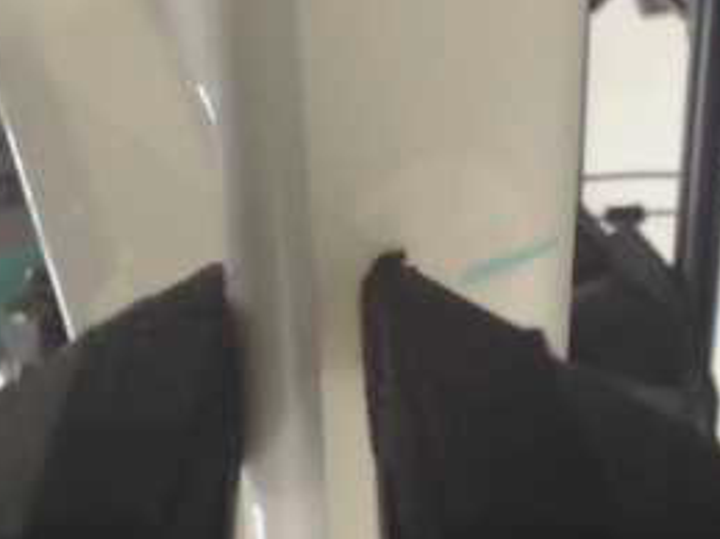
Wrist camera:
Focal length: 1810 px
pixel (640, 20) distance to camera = 1.03 m
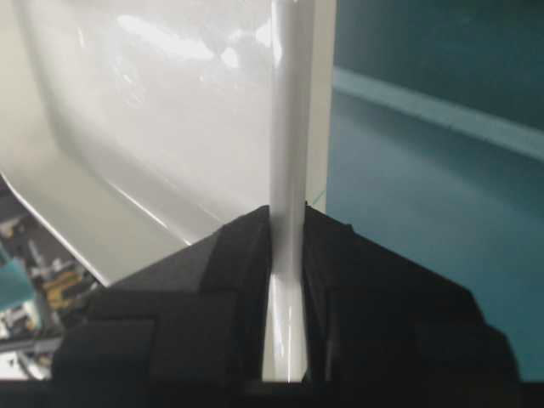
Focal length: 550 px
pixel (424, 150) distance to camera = 0.29 m
